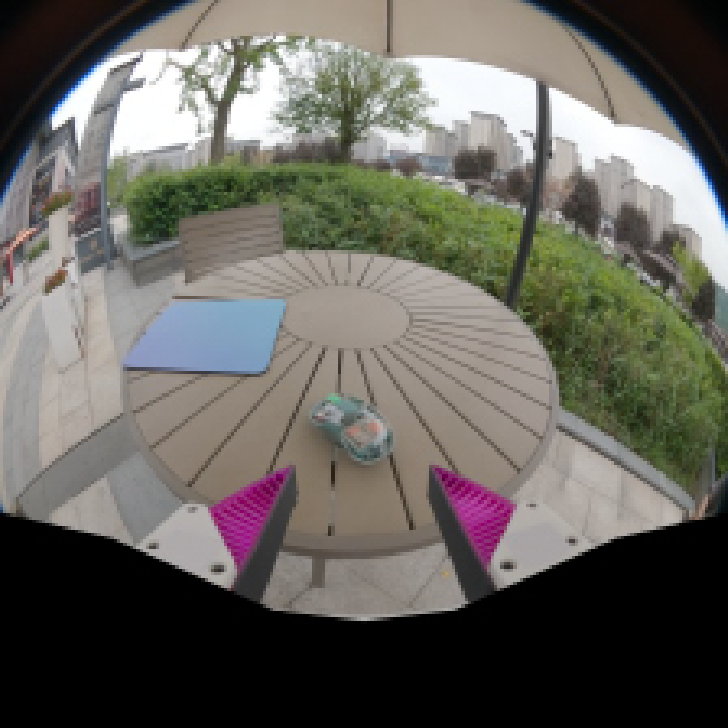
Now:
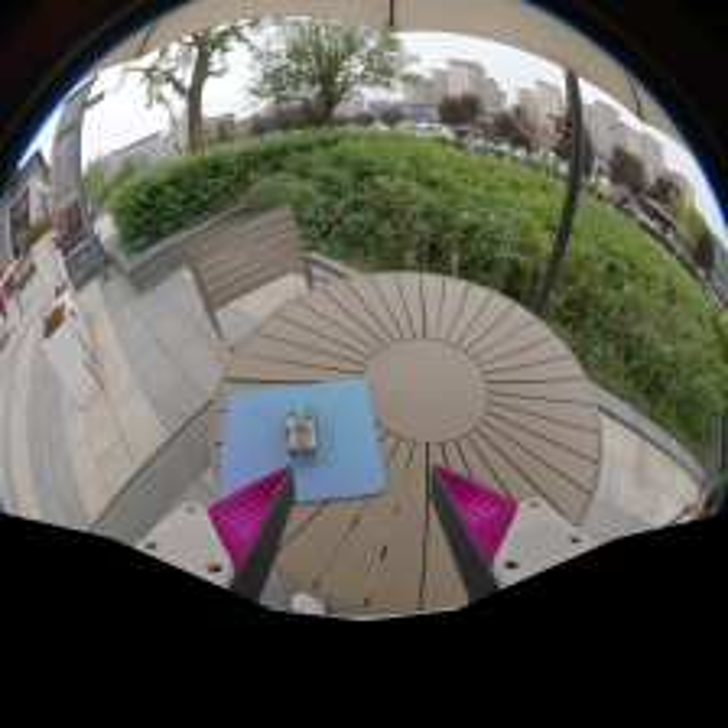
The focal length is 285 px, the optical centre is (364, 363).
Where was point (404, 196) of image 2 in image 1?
[393, 224]
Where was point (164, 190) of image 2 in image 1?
[178, 191]
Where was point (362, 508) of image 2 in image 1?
[234, 385]
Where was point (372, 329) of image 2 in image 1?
[309, 277]
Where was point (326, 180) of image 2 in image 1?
[326, 206]
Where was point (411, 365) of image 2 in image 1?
[334, 298]
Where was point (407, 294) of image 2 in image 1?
[355, 262]
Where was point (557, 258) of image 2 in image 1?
[521, 262]
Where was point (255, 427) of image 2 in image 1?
[176, 322]
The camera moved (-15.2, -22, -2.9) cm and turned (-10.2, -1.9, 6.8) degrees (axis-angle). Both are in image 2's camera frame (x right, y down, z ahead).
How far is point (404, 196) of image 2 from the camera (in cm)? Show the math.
Match in image 1: (393, 224)
Lens distortion: too large to triangulate
Depth by eye ~ 187.1 cm
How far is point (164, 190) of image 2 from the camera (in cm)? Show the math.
Match in image 1: (178, 191)
Lens distortion: too large to triangulate
Depth by eye ~ 199.8 cm
